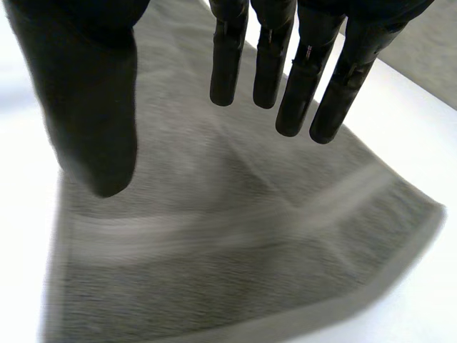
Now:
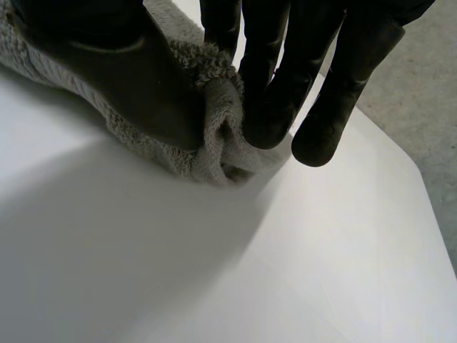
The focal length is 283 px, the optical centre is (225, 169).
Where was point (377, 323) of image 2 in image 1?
out of view
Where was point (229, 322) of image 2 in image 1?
out of view
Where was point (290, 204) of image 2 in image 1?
out of view
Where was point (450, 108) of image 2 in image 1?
out of view
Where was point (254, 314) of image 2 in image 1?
out of view
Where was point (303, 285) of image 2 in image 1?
out of view
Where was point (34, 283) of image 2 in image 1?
out of view
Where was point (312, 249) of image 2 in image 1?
out of view
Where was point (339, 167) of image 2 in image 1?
out of view
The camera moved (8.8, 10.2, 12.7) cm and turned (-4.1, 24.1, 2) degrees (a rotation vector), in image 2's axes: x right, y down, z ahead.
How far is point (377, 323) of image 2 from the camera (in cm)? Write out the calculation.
Same point in image 1: out of view, so can't triangulate
Estimated depth ≈ 18.2 cm
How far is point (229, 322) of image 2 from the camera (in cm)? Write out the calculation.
Same point in image 1: out of view, so can't triangulate
Estimated depth ≈ 12.0 cm
